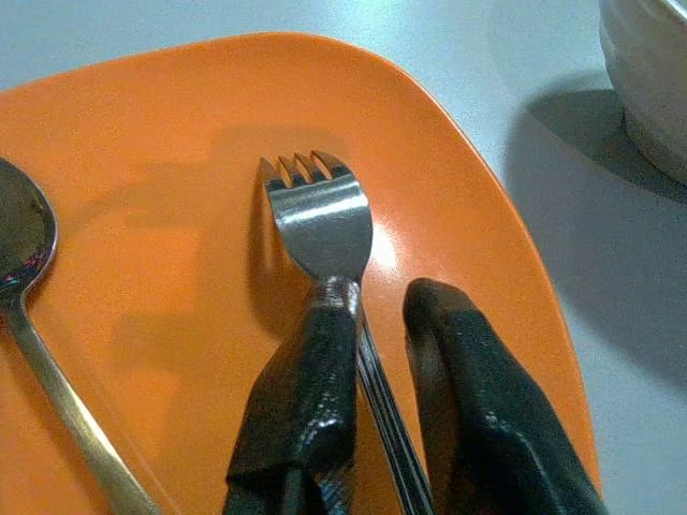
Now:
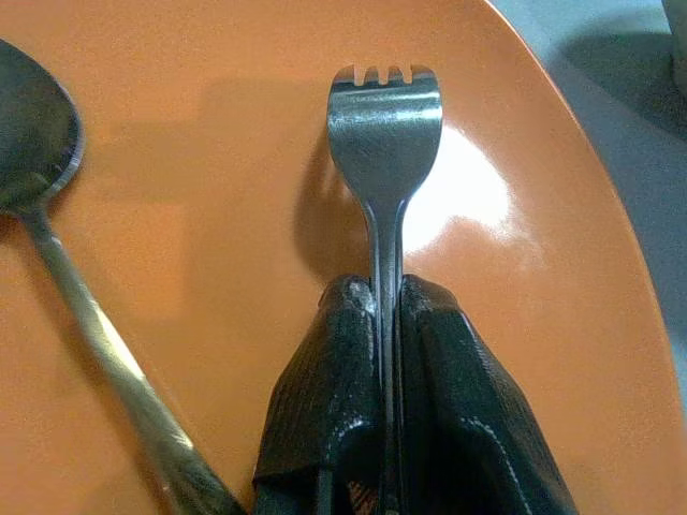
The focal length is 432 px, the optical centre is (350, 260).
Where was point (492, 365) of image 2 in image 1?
on the gripper
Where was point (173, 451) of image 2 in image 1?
moved
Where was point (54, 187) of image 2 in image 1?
moved
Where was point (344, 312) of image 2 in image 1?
on the gripper
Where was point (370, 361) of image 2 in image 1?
on the gripper
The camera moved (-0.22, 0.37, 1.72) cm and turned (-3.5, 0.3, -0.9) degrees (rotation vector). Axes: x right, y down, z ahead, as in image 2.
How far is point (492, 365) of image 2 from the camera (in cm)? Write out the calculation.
Match in image 1: it moves with the camera, so can't triangulate
Depth by eye ≈ 6.6 cm
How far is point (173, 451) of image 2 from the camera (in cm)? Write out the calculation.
Match in image 1: it moved, so can't triangulate
Depth by eye ≈ 8.6 cm
